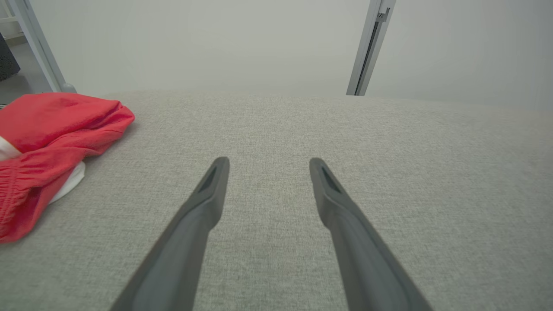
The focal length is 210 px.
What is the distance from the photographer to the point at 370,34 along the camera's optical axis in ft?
1.995

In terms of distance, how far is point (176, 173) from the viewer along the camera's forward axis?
0.211 m

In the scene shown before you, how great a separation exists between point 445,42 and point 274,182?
28.87 inches

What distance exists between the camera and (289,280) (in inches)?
5.51

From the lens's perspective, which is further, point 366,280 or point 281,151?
point 281,151

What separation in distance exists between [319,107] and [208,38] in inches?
18.30

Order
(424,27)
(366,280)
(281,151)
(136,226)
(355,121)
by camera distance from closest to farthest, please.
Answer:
(366,280) → (136,226) → (281,151) → (355,121) → (424,27)

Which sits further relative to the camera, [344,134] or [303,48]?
[303,48]

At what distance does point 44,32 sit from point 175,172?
2.755 ft

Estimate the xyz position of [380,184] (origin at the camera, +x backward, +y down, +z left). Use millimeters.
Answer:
(-206, 35, -102)

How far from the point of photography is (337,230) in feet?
0.243

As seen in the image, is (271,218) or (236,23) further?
(236,23)

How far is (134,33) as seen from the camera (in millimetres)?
612

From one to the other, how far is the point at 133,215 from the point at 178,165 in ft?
0.205

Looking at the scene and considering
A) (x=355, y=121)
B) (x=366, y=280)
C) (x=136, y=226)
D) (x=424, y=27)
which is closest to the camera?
(x=366, y=280)

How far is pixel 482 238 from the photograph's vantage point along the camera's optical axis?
0.166 m

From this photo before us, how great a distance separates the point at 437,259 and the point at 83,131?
13.82 inches

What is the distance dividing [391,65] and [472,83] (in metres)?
0.288

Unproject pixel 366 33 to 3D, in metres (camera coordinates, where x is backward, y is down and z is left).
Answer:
(-0.605, -0.337, -0.263)

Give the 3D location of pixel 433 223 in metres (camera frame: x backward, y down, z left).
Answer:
(-0.175, 0.063, -0.134)

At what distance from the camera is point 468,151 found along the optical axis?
0.256 m

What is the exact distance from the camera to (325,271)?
14.5cm

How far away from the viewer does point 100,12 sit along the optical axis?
0.577 metres
